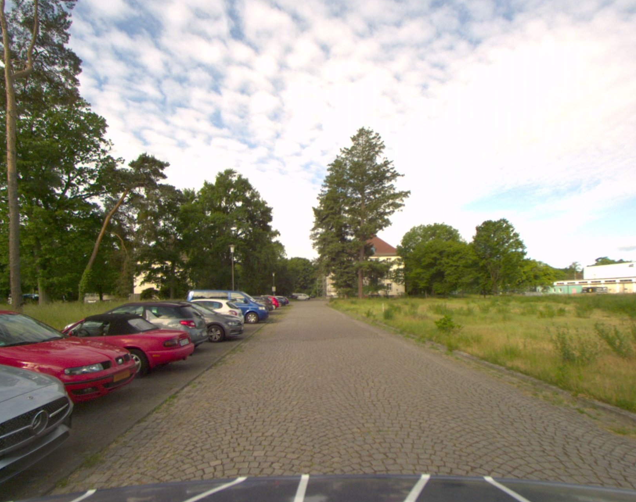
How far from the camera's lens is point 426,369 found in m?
7.53

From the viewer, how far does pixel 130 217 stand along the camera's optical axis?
44.6 metres

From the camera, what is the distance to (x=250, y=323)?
20.0 m

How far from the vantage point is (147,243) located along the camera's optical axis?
45736mm

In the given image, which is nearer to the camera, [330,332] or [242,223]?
[330,332]

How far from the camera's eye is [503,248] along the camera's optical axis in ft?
160

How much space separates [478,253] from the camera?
168 feet

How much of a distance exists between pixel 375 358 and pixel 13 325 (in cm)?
727

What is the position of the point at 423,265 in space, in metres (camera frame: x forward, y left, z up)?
(71.14, -20.64, -3.09)

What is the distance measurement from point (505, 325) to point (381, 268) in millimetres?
43487

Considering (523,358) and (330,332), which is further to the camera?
(330,332)

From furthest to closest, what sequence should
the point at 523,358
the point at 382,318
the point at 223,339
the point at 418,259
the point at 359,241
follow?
the point at 418,259 → the point at 359,241 → the point at 382,318 → the point at 223,339 → the point at 523,358

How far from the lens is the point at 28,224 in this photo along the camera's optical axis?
3649 centimetres

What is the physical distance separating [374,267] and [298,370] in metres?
50.0

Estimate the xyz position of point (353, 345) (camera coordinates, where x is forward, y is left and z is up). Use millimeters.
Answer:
(10830, -1093, -2960)

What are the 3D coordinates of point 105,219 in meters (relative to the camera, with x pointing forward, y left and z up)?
(50.51, 30.28, 4.43)

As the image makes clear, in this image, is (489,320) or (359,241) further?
(359,241)

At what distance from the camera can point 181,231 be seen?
57.9m

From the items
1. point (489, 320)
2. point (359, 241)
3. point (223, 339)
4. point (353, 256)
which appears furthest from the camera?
point (353, 256)

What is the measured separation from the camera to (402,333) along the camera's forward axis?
13917 mm

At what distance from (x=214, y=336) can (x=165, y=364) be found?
540cm

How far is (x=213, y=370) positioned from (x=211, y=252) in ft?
205

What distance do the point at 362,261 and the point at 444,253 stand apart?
1838cm
